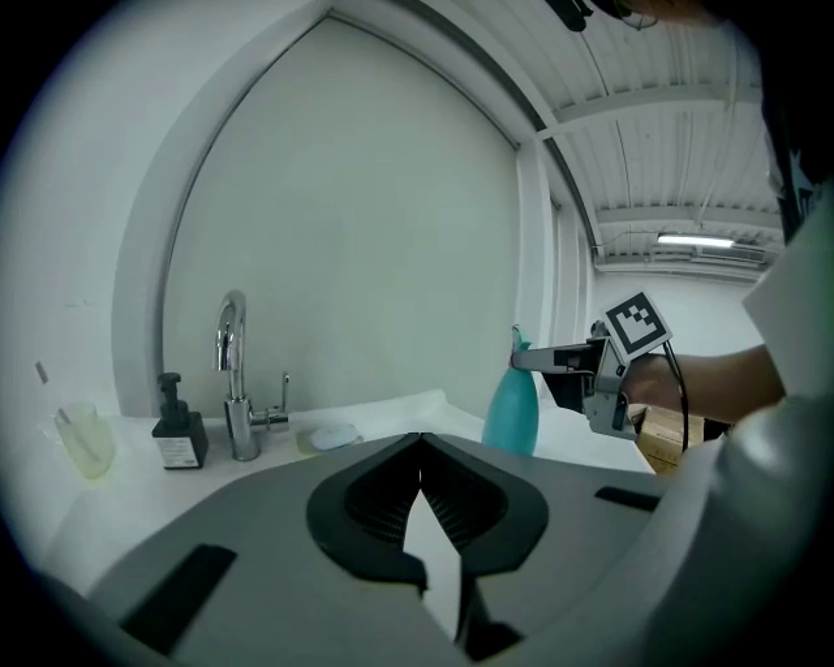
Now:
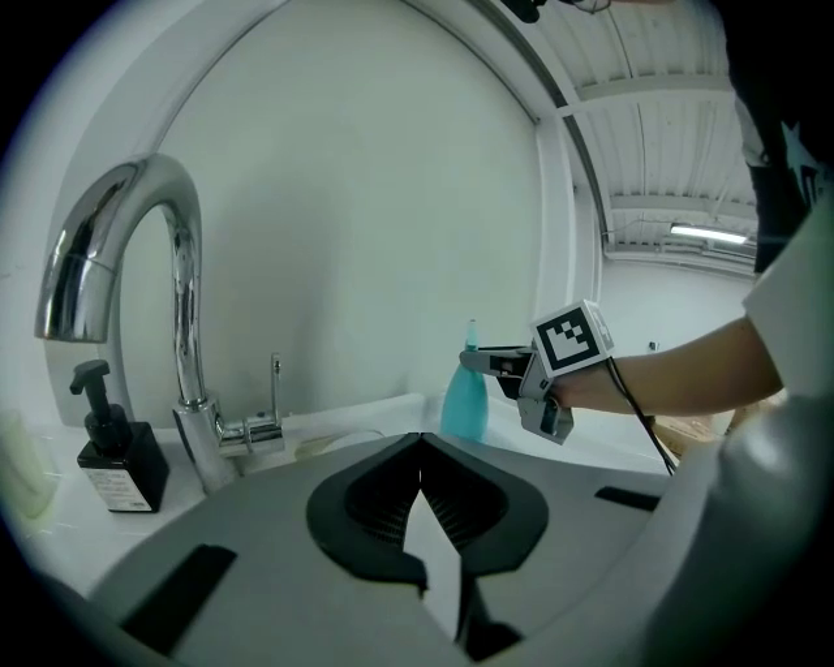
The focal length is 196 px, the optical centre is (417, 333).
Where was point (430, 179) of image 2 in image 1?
[404, 222]
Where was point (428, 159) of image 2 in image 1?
[402, 204]
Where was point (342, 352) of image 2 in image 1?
[332, 366]
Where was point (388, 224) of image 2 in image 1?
[368, 266]
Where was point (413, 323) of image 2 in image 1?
[390, 343]
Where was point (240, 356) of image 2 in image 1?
[256, 369]
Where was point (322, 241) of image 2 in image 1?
[316, 284]
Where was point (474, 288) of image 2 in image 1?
[447, 311]
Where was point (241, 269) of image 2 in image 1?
[257, 306]
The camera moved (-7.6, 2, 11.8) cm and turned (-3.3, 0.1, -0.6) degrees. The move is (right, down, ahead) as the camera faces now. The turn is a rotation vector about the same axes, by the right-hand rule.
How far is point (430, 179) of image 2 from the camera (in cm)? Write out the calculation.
In image 1: (404, 222)
Lens distortion: too large to triangulate
Depth by eye ≈ 45.3 cm
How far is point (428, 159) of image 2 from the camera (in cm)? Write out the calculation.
In image 1: (402, 204)
Lens distortion: too large to triangulate
Depth by eye ≈ 43.6 cm
